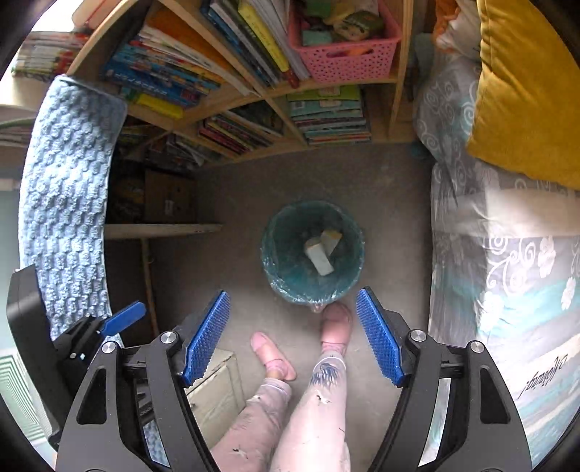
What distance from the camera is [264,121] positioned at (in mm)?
712

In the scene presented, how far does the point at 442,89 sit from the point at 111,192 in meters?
0.991

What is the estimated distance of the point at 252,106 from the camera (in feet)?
2.148

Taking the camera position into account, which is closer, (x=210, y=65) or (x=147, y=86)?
(x=210, y=65)

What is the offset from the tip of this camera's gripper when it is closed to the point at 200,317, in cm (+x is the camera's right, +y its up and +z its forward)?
(-4.1, 0.2, -4.4)

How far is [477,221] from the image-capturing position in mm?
283

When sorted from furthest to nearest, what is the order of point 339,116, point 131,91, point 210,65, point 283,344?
point 283,344 → point 339,116 → point 131,91 → point 210,65

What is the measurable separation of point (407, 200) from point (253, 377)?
0.990m

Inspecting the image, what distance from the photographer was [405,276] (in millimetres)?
691

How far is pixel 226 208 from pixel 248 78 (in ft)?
1.982

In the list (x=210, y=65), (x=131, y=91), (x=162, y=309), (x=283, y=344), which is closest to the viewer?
(x=210, y=65)

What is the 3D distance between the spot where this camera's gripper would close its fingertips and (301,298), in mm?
401

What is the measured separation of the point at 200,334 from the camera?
0.248 ft

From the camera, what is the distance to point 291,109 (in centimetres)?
54.8

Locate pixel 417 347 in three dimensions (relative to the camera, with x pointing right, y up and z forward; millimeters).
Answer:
(45, -40, 64)

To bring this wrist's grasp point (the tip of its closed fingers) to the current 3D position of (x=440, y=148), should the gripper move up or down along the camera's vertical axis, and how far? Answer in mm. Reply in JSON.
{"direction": "up", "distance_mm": 250}

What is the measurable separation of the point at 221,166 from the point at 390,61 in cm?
78.3

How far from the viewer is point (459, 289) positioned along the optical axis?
355 mm

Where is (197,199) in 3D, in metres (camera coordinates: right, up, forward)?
(-0.429, 0.168, 0.929)

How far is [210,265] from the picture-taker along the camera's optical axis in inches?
35.98

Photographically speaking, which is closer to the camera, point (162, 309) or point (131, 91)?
point (131, 91)

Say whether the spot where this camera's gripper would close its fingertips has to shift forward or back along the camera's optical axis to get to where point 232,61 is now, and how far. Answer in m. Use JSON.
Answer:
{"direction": "forward", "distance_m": 0.158}

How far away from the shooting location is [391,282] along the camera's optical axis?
0.707 metres

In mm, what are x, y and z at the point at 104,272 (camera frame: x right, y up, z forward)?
(-350, -67, 297)

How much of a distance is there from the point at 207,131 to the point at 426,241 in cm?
81.2

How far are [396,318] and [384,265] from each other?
68.8 cm

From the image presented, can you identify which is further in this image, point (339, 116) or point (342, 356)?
point (342, 356)
